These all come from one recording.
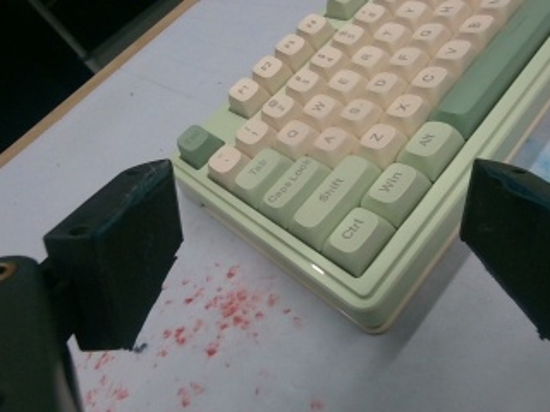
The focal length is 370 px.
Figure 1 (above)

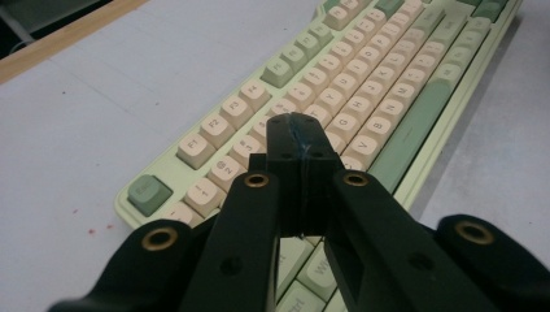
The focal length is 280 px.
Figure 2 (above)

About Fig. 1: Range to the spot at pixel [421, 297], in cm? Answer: about 13.5 centimetres
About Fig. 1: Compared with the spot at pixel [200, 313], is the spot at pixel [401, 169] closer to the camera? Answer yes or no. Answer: yes
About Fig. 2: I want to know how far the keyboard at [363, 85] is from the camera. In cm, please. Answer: about 19.9 centimetres
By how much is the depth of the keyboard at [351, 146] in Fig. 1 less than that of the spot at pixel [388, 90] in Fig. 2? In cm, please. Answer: 4.4 centimetres
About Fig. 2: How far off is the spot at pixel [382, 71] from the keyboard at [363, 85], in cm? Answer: about 2.1 centimetres
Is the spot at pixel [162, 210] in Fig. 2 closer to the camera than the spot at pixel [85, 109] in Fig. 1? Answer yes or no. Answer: yes
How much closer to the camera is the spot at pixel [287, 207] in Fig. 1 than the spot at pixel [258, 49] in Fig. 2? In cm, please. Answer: 13.6 centimetres
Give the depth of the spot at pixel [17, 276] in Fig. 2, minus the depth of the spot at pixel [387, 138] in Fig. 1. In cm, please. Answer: 2.6 centimetres
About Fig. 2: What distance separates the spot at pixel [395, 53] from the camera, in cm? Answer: about 21.5 centimetres
